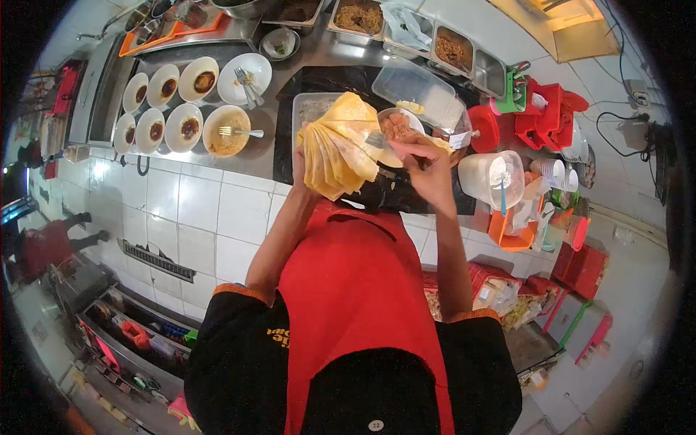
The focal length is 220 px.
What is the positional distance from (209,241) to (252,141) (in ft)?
4.13

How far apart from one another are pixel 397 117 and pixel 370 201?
296 millimetres

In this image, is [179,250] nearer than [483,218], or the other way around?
[483,218]

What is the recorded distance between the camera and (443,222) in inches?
14.44

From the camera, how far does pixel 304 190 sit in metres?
0.39

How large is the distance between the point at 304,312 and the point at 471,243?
1907 millimetres

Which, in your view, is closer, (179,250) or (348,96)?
(348,96)

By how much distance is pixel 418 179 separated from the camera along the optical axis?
34.9 cm

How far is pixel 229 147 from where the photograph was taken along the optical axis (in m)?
0.59

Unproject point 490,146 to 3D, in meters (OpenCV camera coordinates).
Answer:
(0.552, -0.270, 0.677)

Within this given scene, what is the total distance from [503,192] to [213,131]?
89.5 cm

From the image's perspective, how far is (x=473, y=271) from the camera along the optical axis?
1770 mm

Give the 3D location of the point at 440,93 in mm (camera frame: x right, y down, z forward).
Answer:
(303, -390, 571)

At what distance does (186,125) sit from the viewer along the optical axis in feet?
1.78

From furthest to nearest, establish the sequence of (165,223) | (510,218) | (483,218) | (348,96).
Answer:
(165,223) > (483,218) > (510,218) > (348,96)

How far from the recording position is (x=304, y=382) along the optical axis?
6.79 inches

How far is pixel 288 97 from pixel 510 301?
7.479 feet

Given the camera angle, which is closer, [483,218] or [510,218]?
[510,218]

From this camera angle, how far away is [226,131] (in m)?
0.56

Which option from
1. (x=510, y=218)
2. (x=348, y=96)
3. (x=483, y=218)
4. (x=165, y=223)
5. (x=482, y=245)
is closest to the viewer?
(x=348, y=96)

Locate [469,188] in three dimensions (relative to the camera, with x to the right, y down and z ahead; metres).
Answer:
(0.411, -0.099, 0.641)

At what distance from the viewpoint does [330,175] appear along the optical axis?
33.3 cm

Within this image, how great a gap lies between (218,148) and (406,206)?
60.8cm
